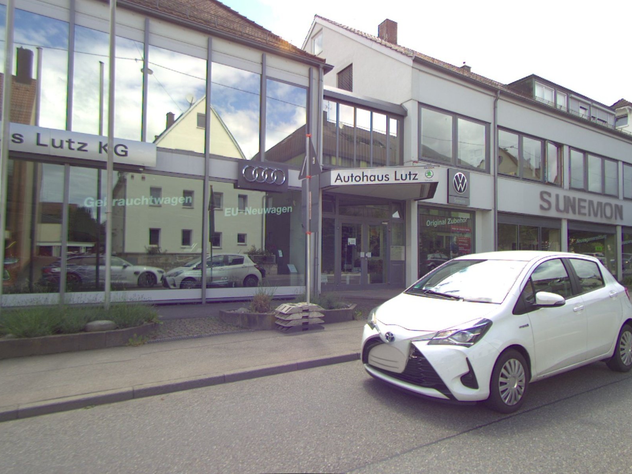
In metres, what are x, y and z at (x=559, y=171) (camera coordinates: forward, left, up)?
(18.24, -11.15, 2.90)

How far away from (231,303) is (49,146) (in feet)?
15.5

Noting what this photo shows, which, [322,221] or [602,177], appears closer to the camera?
[322,221]

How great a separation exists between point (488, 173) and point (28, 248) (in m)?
14.9

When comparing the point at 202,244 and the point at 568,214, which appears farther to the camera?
the point at 568,214

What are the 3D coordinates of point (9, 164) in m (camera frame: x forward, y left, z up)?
(9.77, 7.89, 1.80)

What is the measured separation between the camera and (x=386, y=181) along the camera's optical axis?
416 inches

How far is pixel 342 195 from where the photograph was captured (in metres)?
14.6

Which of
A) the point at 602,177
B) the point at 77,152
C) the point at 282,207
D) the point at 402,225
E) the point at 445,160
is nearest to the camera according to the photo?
the point at 77,152

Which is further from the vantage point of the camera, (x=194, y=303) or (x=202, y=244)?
(x=202, y=244)

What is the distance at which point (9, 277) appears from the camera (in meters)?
7.40

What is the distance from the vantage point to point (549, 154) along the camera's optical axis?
18.6m

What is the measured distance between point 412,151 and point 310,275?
5609 mm

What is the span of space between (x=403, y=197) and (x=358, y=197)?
6.84 ft

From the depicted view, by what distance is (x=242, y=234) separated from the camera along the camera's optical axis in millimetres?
20192

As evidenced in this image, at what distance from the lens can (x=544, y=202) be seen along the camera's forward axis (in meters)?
17.1

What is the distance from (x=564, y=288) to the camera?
415 cm

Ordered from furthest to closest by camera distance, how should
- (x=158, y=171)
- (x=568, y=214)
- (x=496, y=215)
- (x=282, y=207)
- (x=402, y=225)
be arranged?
(x=568, y=214)
(x=496, y=215)
(x=402, y=225)
(x=282, y=207)
(x=158, y=171)

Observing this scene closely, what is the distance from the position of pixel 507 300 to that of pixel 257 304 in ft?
15.5

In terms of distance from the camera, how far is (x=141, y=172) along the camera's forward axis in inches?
423

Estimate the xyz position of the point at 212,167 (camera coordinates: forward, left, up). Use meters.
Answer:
(9.51, 2.55, 1.63)

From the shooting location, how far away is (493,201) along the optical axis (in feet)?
50.9

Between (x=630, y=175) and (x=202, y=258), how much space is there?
24204mm
